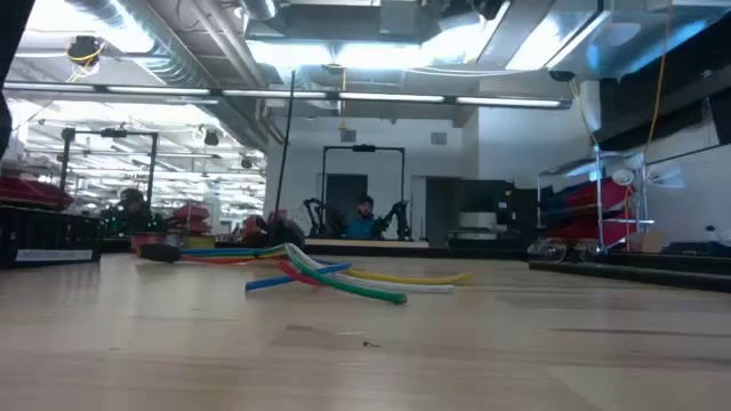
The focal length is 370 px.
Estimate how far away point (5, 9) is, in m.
0.377
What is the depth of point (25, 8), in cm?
39.4
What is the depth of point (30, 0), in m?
0.396
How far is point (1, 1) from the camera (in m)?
0.372
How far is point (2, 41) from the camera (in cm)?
38.3
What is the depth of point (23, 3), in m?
0.391
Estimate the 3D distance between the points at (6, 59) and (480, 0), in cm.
62.6
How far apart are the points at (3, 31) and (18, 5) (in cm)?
3.2
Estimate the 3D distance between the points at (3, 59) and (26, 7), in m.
0.061
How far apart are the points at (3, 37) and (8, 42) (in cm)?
0.6
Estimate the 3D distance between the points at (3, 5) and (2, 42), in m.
0.037
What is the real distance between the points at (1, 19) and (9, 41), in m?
0.021
